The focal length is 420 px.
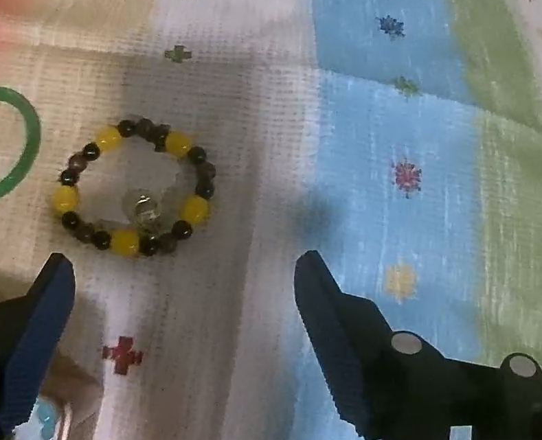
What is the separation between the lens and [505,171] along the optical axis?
25.7 cm

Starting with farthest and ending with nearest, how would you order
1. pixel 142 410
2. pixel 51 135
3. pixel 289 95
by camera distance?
pixel 289 95, pixel 51 135, pixel 142 410

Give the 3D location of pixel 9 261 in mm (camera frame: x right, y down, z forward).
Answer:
(-130, 25, 184)

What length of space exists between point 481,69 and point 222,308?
0.823 feet

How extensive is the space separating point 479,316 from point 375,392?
0.610ft

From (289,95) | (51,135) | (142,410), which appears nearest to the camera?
(142,410)

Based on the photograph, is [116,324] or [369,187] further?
[369,187]

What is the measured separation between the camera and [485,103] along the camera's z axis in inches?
10.58

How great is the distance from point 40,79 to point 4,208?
8.0 centimetres

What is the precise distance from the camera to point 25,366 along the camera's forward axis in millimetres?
74

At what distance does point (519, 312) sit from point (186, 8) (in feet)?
0.949

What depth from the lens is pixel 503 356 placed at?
222 millimetres

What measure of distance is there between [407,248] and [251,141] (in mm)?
105

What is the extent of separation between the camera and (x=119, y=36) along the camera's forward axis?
0.227 meters

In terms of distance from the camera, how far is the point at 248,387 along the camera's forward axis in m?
0.190

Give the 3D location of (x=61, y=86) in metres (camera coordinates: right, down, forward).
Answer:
(-0.119, -0.075, 0.212)

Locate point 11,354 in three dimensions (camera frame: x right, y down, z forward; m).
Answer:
(-0.049, 0.029, 0.069)

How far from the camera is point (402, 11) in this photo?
0.278 metres

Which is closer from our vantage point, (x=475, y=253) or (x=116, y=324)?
(x=116, y=324)

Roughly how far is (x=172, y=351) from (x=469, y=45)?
29.3 centimetres

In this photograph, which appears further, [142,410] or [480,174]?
[480,174]

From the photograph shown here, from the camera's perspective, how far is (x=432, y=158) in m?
0.245

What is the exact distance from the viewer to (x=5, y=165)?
19.5cm
